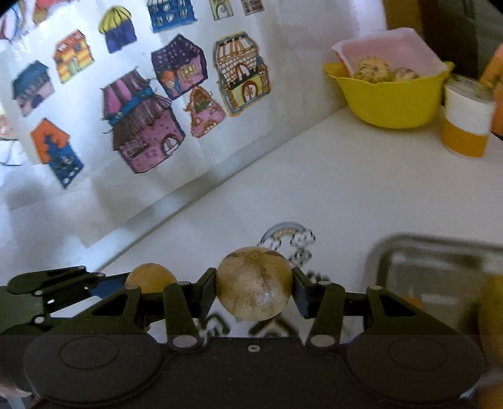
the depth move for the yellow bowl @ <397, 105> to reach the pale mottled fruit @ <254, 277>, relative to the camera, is closer
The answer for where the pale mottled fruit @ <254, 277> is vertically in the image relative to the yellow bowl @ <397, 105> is down.
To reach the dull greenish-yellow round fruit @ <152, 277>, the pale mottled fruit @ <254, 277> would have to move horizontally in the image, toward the left.
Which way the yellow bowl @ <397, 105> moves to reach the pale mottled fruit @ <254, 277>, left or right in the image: left.
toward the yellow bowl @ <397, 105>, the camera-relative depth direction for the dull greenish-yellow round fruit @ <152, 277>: farther
